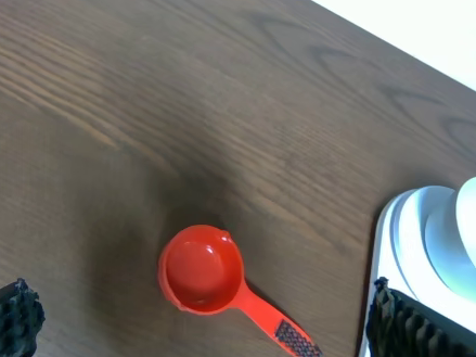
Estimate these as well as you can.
Question: Along the approach vector, what's the offset from the TCP to the scoop near (205,275)? In meters, please. Round it.
Answer: 0.15 metres more.

Question: Does the hand's line of travel pass the scoop near (205,275) at a distance of 0.05 metres or less? (Y/N)
Answer: N

